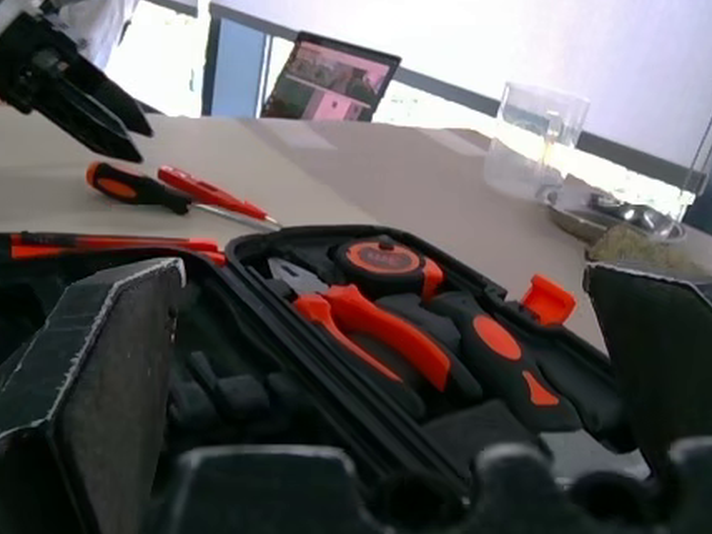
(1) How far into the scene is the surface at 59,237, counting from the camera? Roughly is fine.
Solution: It's roughly 14 inches from the lens.
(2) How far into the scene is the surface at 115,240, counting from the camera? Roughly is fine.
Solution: It's roughly 15 inches from the lens.
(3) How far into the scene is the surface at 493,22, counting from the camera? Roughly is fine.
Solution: It's roughly 44 inches from the lens.
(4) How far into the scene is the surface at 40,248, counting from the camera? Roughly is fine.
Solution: It's roughly 14 inches from the lens.
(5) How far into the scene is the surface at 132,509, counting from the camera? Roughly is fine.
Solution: It's roughly 3 inches from the lens.
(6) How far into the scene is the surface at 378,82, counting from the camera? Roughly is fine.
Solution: It's roughly 44 inches from the lens.
